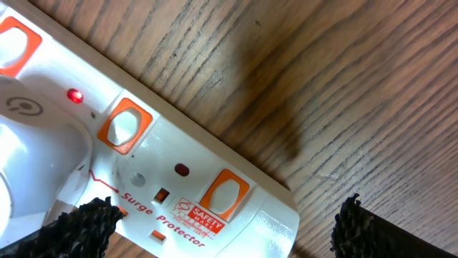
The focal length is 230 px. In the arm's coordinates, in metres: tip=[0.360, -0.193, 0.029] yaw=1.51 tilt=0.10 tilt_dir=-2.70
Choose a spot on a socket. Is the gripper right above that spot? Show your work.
Socket: pixel (143, 168)
Spot straight below the gripper: (228, 193)
Error right in the picture ≈ -0.039 m
Error up in the picture ≈ 0.013 m
Picture right, in the arm's axes = (cos(yaw), sin(yaw)) = (cos(1.51), sin(1.51)) = (0.061, 0.998)
Picture up, in the arm's axes = (-sin(yaw), cos(yaw)) = (-0.998, 0.061)
Move = error right × picture right + error up × picture up = -0.039 × (0.061, 0.998) + 0.013 × (-0.998, 0.061) = (-0.015, -0.038) m
Goal = tip + move = (0.360, -0.193) + (-0.015, -0.038) = (0.345, -0.231) m
Length of the move = √((-0.015)² + (-0.038)²) = 0.041 m
Lined up (within 0.02 m)? 0.041 ≥ 0.02, so no
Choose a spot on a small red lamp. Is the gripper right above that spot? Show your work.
Small red lamp: pixel (74, 96)
Spot straight below the gripper: (228, 193)
Error right in the picture ≈ -0.065 m
Error up in the picture ≈ 0.045 m
Picture right, in the arm's axes = (cos(yaw), sin(yaw)) = (cos(1.51), sin(1.51)) = (0.061, 0.998)
Picture up, in the arm's axes = (-sin(yaw), cos(yaw)) = (-0.998, 0.061)
Move = error right × picture right + error up × picture up = -0.065 × (0.061, 0.998) + 0.045 × (-0.998, 0.061) = (-0.049, -0.062) m
Goal = tip + move = (0.360, -0.193) + (-0.049, -0.062) = (0.311, -0.255) m
Length of the move = √((-0.049)² + (-0.062)²) = 0.079 m
Lined up (within 0.02 m)? 0.079 ≥ 0.02, so no
